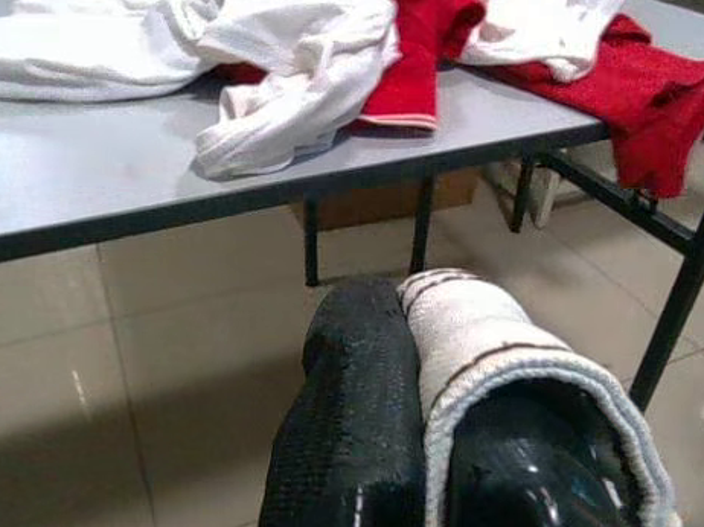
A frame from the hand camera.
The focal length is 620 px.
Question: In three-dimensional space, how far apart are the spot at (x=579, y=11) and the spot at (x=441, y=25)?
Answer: around 13.8 centimetres

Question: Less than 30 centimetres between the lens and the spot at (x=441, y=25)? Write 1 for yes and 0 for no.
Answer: 0

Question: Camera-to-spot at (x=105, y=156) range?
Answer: around 36.8 centimetres

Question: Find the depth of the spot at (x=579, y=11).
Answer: around 52.4 centimetres

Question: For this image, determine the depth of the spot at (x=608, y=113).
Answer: around 43.4 centimetres

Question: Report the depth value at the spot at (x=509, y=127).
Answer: around 42.5 centimetres

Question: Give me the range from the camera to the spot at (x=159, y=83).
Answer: around 43.3 centimetres

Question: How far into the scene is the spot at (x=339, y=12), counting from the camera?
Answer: around 38.9 centimetres

